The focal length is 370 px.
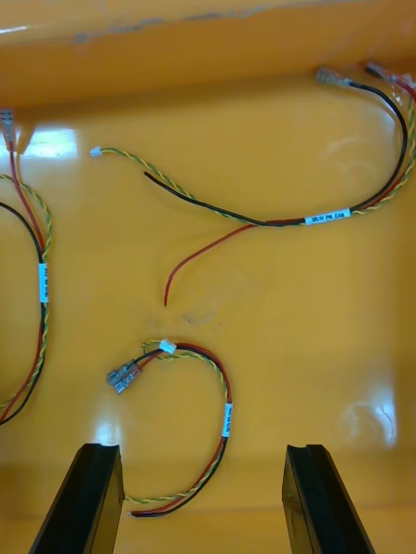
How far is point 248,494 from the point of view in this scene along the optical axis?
0.246m

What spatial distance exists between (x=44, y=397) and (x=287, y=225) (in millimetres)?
186

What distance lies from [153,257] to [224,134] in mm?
77

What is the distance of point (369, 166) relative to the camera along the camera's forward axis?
0.640 ft

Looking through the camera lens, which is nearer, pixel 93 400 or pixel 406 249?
pixel 406 249

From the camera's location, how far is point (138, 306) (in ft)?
0.713

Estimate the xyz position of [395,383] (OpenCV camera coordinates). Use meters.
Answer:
(0.114, 0.065, 0.224)

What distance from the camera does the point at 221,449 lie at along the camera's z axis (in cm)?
23.5

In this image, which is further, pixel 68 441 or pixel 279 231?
pixel 68 441

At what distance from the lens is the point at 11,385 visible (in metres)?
0.233

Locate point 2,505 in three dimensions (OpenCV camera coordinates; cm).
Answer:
(-14.6, 16.2, 25.5)

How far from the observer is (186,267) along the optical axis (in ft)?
0.692

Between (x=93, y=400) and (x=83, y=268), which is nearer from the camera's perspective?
(x=83, y=268)

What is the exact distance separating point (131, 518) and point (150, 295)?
164mm

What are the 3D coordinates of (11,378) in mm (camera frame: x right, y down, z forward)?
(-126, 65, 232)

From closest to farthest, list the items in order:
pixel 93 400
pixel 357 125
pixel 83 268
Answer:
pixel 357 125 → pixel 83 268 → pixel 93 400

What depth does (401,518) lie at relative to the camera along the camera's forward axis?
0.240 metres

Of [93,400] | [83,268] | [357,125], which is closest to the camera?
[357,125]

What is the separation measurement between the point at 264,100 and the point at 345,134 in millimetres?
46

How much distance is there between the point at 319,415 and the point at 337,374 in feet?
0.098

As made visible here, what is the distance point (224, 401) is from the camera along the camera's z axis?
0.754ft

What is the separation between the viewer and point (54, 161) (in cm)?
19.9

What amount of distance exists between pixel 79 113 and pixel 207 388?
0.174m
